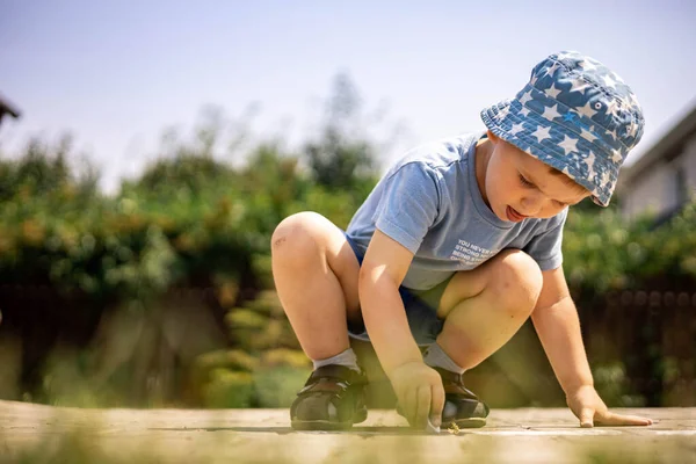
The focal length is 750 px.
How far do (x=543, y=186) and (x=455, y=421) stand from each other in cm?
73

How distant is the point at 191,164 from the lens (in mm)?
14281

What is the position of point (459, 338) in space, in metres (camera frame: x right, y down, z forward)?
(0.37, 0.35, 2.45)

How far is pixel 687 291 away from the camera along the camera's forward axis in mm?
6895

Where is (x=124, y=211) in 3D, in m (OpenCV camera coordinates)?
(-1.99, -0.18, 6.68)

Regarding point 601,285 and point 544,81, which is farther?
point 601,285

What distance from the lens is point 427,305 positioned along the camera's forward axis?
2598 mm

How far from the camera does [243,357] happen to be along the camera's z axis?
6020 millimetres

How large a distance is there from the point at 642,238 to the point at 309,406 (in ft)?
18.0

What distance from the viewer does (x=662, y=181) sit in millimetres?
17219

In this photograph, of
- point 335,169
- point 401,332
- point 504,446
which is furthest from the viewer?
point 335,169

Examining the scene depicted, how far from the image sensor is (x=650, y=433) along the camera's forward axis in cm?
180

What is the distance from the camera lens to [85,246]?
6434 millimetres

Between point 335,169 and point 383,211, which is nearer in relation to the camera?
point 383,211

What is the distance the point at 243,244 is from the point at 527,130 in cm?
462

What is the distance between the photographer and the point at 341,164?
17.5 metres

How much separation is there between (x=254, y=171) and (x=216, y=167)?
9.82 feet

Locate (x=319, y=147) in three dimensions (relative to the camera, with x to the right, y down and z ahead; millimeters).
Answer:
(-678, -2005, 17875)

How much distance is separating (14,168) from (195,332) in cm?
717

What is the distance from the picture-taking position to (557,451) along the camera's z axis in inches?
52.2

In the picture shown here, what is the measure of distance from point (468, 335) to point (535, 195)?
1.97 ft

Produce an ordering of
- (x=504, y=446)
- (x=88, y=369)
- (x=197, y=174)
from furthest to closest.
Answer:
1. (x=197, y=174)
2. (x=88, y=369)
3. (x=504, y=446)
